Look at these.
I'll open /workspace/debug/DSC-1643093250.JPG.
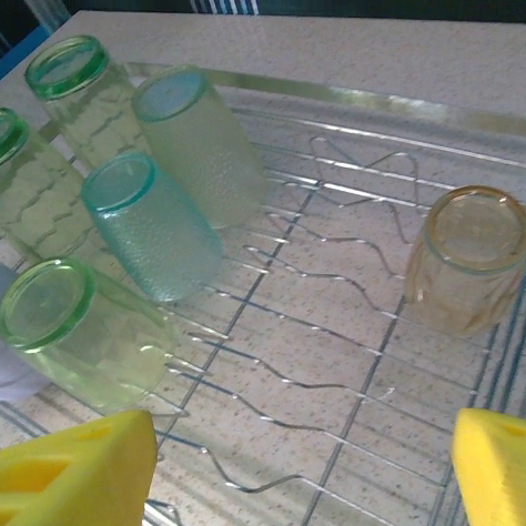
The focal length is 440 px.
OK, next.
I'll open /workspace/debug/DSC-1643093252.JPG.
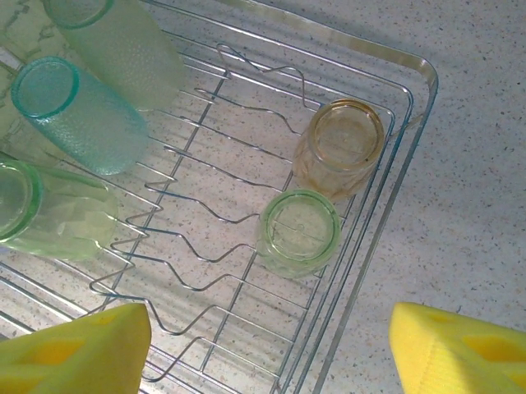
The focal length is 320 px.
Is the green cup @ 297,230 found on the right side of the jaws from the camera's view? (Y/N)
Y
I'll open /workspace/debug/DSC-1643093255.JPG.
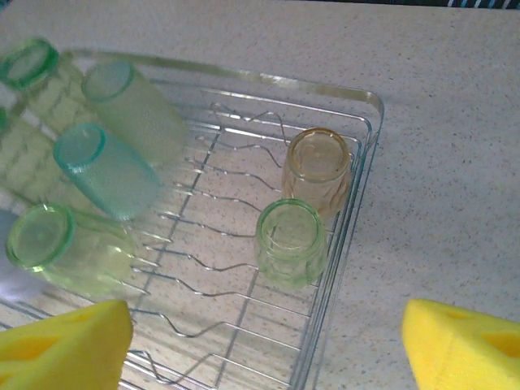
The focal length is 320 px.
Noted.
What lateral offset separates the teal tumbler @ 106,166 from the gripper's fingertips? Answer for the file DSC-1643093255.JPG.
0.152 m to the left
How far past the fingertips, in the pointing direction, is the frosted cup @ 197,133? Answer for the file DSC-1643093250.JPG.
~0.247 m
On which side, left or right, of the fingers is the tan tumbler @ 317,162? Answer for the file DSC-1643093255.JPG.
Right
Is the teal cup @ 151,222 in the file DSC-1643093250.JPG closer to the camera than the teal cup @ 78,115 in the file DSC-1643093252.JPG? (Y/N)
N
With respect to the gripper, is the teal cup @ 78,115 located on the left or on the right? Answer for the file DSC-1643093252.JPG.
Left
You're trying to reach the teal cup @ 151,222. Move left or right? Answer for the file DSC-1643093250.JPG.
Left
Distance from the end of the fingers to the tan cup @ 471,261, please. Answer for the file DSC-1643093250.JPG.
~0.170 m
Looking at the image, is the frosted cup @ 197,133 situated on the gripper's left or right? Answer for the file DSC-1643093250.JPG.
Left
